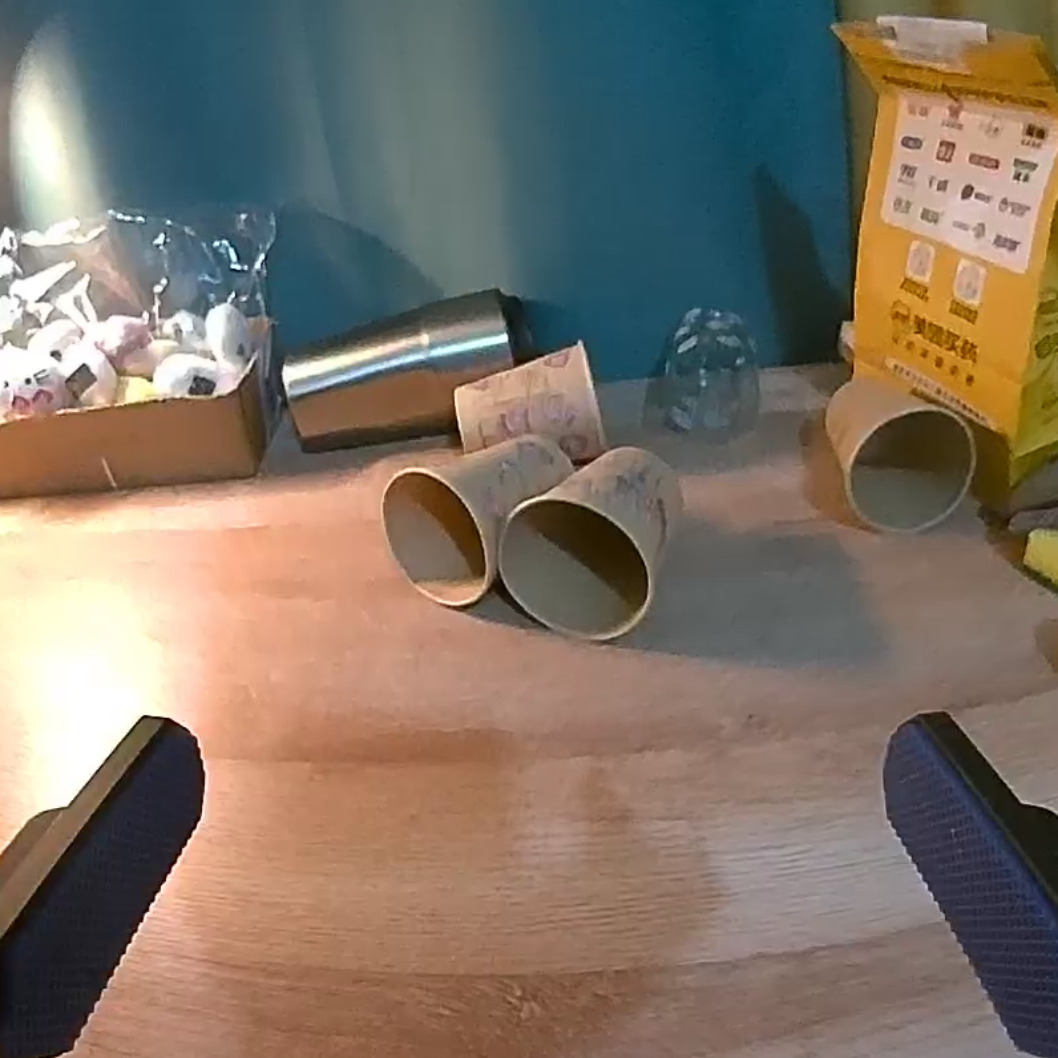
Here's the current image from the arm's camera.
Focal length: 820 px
Compare the steel tumbler with the yellow paper bag: which one is closer to the camera? I'd say the yellow paper bag.
Does the steel tumbler stretch wider than 190 millimeters? No.
What's the overall length of the steel tumbler? Use millimetres. No need to be exact. Somewhere around 156 millimeters.
Report the point-to-point distance between the yellow paper bag near (977, 249) and the steel tumbler near (399, 388). Use millimetres. No need to be exact. Somewhere around 356 millimeters.
